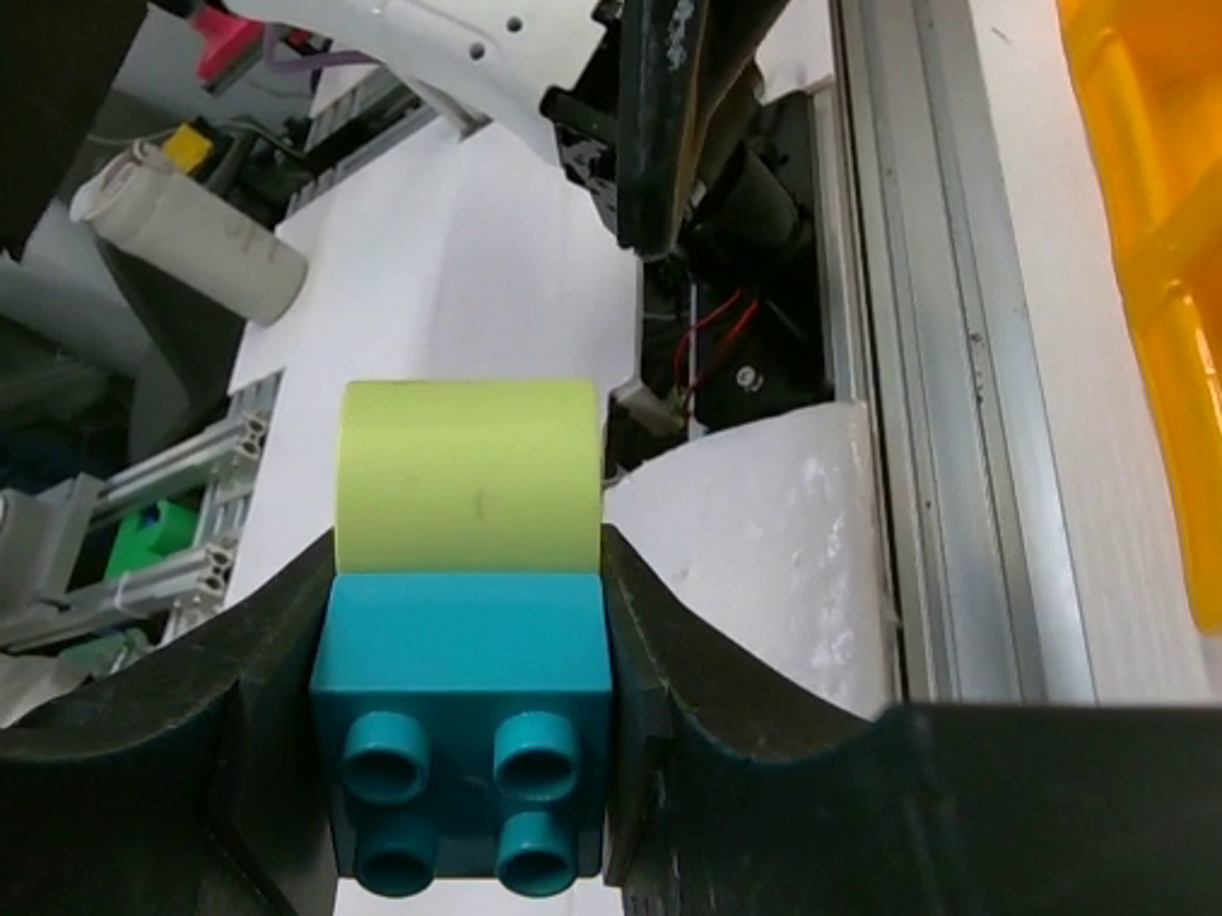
Width across the teal-blue brick near (459,685), please. [cm]
Answer:
3
Please report the distance between the lens and the teal-blue brick near (459,685). [cm]
Answer:
10
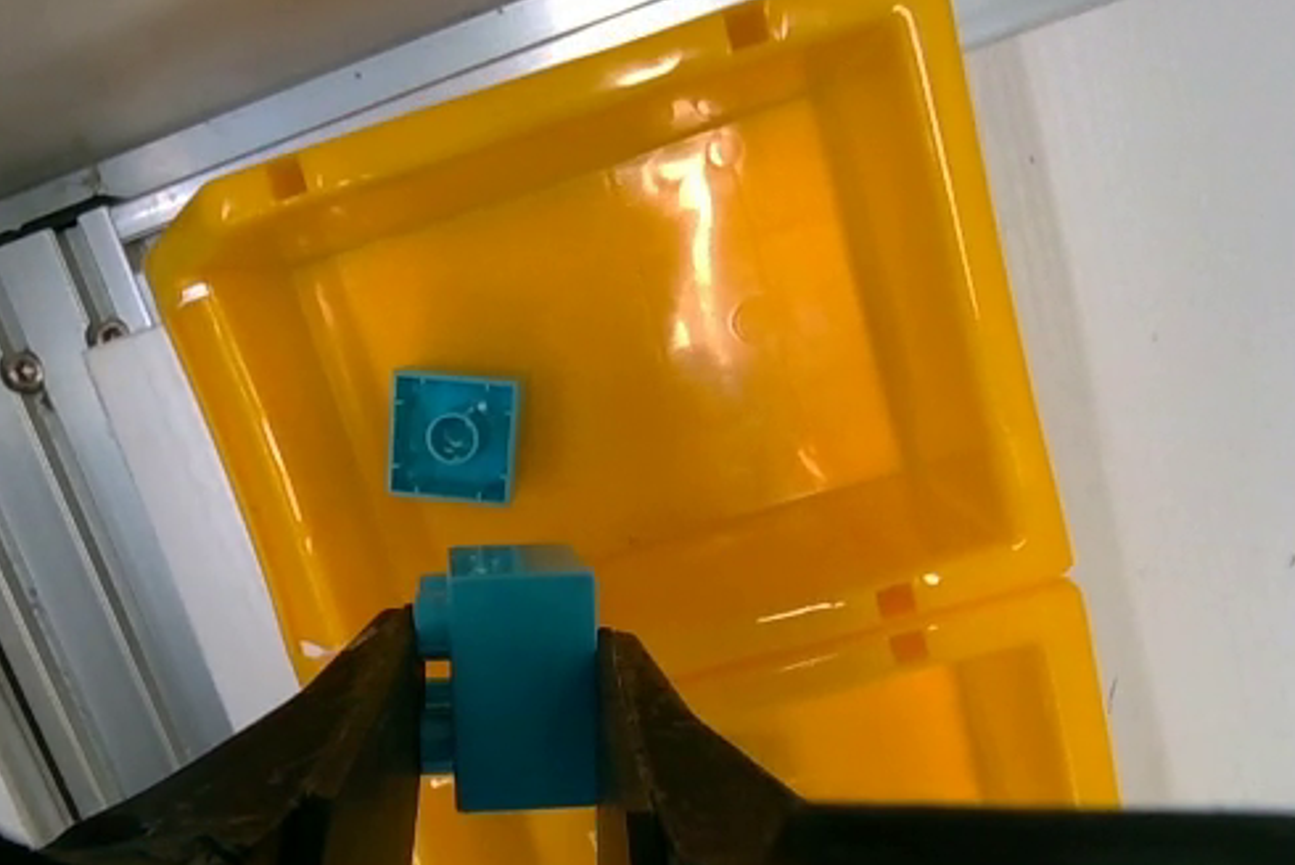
Width across the small teal studded plastic brick near (455,424), please. [cm]
Answer:
3
Please report the distance between the lens and the small teal studded plastic brick near (455,424). [cm]
Answer:
26
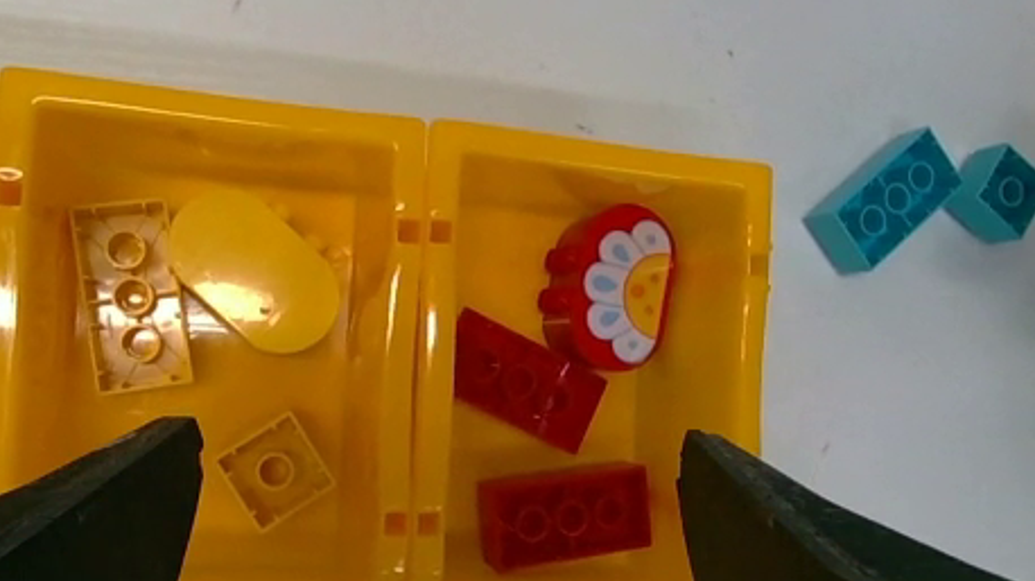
Please report the distance between the lens and the yellow plastic tray near (507,191). [cm]
Answer:
31
